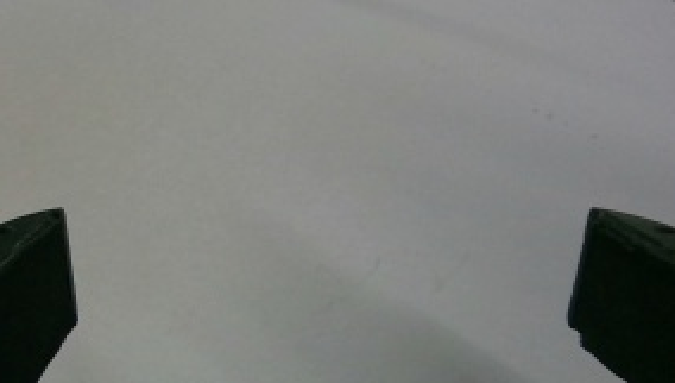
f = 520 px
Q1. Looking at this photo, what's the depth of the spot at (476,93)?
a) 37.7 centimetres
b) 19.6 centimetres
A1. b

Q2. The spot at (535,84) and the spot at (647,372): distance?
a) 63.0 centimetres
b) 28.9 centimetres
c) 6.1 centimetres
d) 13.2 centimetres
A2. d

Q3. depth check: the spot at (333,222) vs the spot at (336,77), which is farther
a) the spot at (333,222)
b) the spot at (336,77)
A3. b

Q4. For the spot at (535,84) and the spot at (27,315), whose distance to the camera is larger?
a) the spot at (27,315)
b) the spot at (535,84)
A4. b

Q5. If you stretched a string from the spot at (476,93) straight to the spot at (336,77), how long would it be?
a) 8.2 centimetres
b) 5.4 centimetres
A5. b

